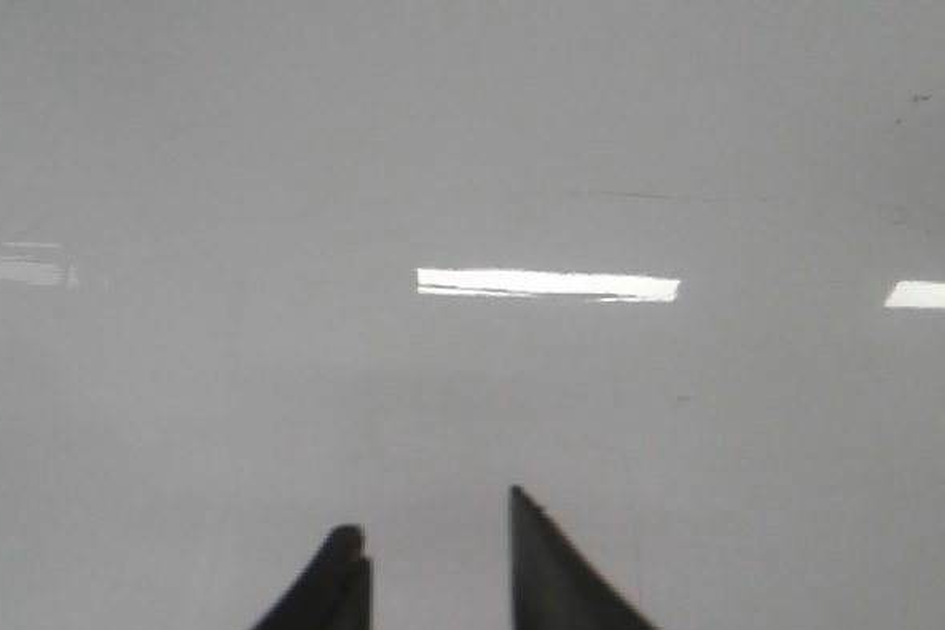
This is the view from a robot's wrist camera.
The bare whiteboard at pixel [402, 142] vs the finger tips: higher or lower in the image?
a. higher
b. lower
a
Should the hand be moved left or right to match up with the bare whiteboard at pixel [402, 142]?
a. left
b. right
a
